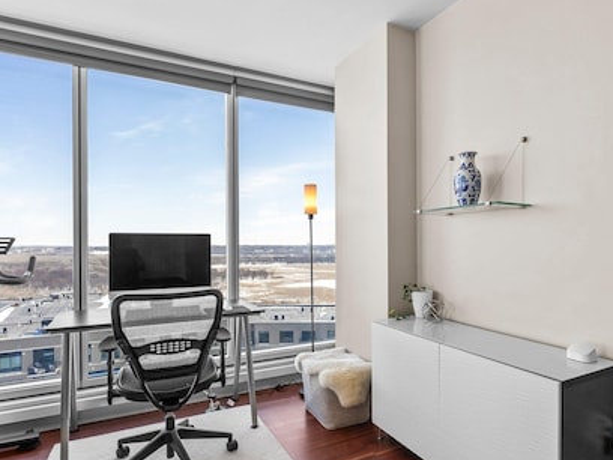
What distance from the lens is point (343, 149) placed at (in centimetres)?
321

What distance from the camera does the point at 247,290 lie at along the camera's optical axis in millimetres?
3593

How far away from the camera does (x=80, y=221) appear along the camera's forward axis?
3.03 m

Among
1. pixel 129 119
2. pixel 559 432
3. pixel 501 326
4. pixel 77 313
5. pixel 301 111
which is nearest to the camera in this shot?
pixel 559 432

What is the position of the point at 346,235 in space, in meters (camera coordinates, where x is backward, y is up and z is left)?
(-3.18, -0.05, -0.33)

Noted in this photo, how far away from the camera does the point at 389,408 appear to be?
232cm

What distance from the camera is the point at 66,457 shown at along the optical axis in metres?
2.27

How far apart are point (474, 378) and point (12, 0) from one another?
11.0 feet

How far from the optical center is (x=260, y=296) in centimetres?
366

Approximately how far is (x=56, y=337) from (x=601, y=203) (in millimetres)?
3370

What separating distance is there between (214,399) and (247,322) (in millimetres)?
823

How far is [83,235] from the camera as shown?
9.95 ft

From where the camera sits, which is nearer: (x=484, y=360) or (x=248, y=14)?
(x=484, y=360)

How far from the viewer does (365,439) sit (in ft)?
8.12

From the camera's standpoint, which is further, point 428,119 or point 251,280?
point 251,280

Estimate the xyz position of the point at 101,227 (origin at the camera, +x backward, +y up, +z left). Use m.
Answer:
(-3.11, 0.01, 1.49)

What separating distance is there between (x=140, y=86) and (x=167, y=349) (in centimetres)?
217

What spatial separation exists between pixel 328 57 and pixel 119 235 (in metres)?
2.03

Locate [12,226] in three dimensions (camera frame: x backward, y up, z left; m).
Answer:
(-2.88, 0.02, 1.96)

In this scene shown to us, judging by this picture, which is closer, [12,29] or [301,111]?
[12,29]

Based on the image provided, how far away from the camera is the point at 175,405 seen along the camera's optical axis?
2080 mm

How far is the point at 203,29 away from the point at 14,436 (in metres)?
2.91

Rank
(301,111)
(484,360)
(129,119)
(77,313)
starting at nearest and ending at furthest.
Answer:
(484,360) < (77,313) < (129,119) < (301,111)
